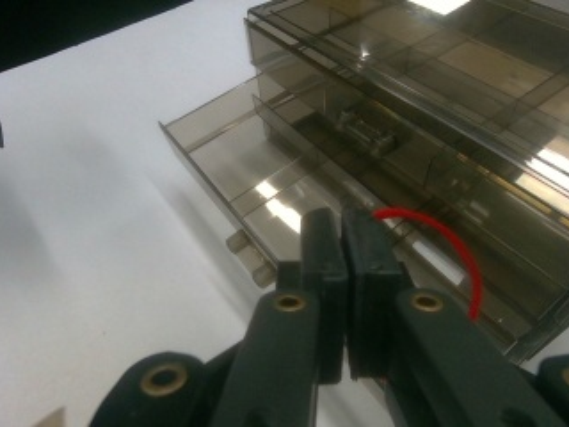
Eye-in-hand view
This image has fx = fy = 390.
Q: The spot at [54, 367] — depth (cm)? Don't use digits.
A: twenty-two centimetres
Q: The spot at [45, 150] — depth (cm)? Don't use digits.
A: thirty-three centimetres
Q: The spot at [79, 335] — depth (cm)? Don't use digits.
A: twenty-three centimetres
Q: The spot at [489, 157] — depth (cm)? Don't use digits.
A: fifteen centimetres
